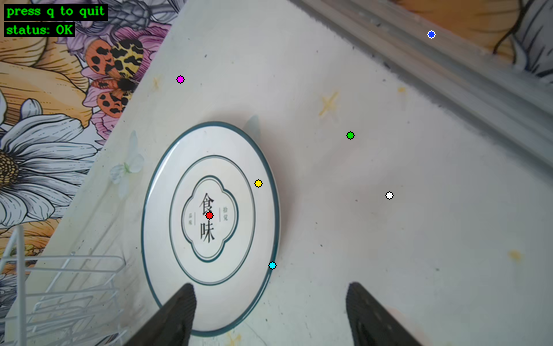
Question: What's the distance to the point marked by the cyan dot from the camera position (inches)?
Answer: 5.9 in.

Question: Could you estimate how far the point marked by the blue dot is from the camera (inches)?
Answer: 7.1 in.

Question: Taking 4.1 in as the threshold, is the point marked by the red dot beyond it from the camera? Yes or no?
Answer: Yes.

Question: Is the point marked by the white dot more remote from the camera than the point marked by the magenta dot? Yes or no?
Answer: No.

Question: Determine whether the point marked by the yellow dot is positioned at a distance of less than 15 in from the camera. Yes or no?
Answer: Yes.

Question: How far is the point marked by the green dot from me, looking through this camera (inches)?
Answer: 6.2 in.

